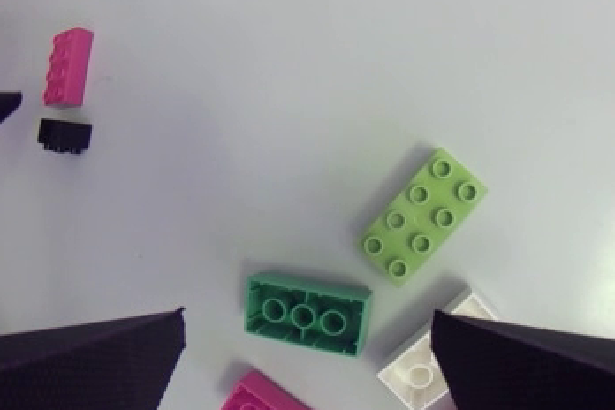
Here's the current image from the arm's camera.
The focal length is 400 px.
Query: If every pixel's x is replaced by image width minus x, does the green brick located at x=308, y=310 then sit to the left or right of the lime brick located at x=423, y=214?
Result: right
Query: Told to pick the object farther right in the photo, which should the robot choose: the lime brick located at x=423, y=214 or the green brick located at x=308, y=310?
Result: the lime brick
